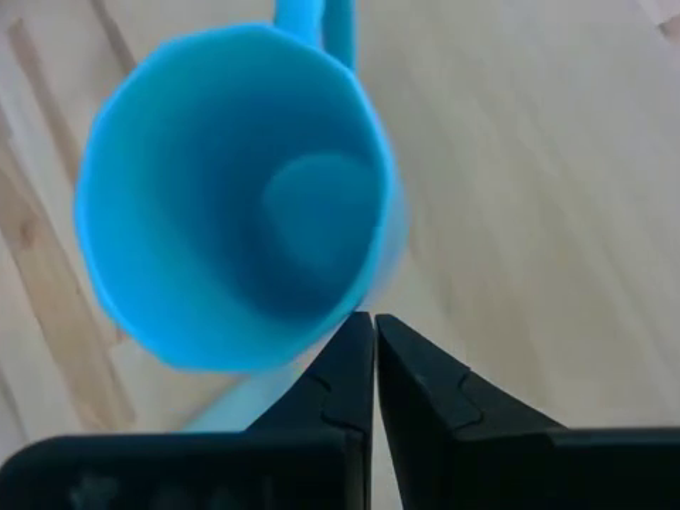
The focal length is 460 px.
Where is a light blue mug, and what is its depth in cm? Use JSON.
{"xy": [242, 211], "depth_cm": 18.1}
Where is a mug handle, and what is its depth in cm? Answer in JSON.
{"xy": [318, 23], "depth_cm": 12.7}
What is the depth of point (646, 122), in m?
0.173
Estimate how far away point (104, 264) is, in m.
0.129
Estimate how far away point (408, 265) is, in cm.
19.7
